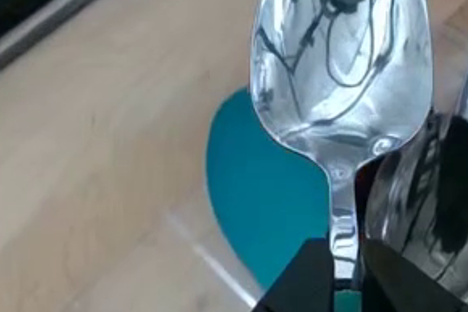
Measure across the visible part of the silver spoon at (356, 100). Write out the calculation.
True size ≈ 3.8 cm
Opposite edges: (252, 100), (430, 100)
Size in the image = 430 - 252 = 178 px
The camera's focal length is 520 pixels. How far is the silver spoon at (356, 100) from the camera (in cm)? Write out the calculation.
Distance = focal length · true size / size in the image = 520 · 3.8 / 178 = 11.1 cm
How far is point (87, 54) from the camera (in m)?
0.197
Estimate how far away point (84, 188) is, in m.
0.174
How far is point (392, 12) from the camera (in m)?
0.113
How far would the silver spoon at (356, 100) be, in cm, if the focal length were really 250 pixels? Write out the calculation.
Distance = focal length · true size / size in the image = 250 · 3.8 / 178 = 5.3 cm
